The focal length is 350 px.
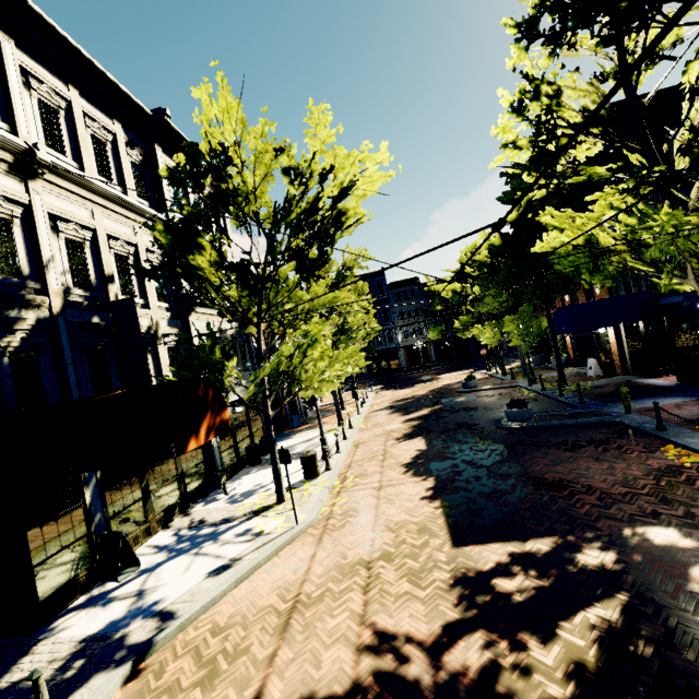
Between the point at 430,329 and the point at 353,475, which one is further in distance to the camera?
the point at 430,329

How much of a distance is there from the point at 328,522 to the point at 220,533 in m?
2.97

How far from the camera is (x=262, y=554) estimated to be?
311 inches

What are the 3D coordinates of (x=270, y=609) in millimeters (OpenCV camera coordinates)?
(-1421, 4676, 6273)

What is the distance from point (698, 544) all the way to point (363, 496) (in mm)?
7104

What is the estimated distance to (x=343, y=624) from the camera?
5609 mm

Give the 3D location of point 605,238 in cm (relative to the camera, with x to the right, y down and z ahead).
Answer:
(708, -307, 966)

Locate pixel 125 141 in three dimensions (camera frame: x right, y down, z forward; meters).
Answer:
(-7.76, -7.19, 12.08)

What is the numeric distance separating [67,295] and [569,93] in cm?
1419

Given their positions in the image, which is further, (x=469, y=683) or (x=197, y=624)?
(x=197, y=624)

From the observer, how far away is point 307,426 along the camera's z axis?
22.0m

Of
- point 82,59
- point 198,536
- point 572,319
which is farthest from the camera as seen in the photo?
point 572,319

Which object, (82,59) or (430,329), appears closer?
(82,59)

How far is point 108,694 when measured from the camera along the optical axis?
5.05 meters

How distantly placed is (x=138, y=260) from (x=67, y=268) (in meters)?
2.75

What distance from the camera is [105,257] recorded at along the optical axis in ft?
33.3

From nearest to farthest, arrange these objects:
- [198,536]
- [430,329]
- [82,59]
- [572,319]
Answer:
1. [198,536]
2. [82,59]
3. [572,319]
4. [430,329]

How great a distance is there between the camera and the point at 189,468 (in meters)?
12.2

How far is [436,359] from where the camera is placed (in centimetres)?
4662

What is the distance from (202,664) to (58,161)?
1163 cm

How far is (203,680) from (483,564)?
4822 mm

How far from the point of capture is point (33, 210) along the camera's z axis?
827 centimetres

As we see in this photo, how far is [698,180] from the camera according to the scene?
2.79 meters
